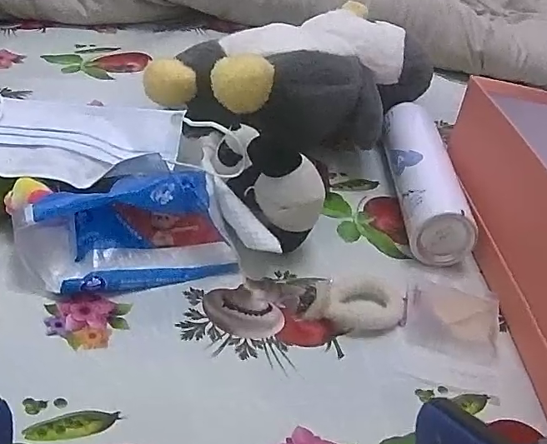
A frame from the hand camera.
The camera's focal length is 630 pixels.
larger camera distance point column 136, row 362 or point column 486, row 47: Point column 486, row 47.
depth at point column 490, row 298: 19.9 inches.
range point column 374, row 328 to point column 340, row 80: 8.9 inches.
greater camera distance (point column 374, row 328, point column 340, row 80): Point column 340, row 80.
d(point column 251, row 106, point column 136, row 362): 9.3 inches.
point column 251, row 106 camera distance: 20.2 inches.
lens-to-point column 381, row 321 distance: 17.9 inches.
distance from point column 490, row 298 to point column 381, row 321: 4.5 inches.
